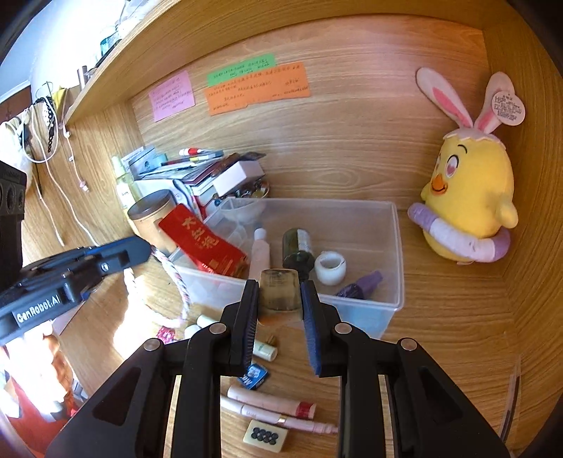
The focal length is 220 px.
point column 115, row 147 depth value ... 407mm
distance camera to point column 277, row 349 ... 201mm
point column 247, row 320 depth ... 83mm
range offset point column 221, row 157 behind point column 220, row 359 ... 332mm
distant one of point column 320, row 321, point column 400, row 279 ... Point column 400, row 279
point column 247, row 320 / point column 320, row 321 distance ... 30mm
d(point column 277, row 349, point column 220, row 359) ... 156mm
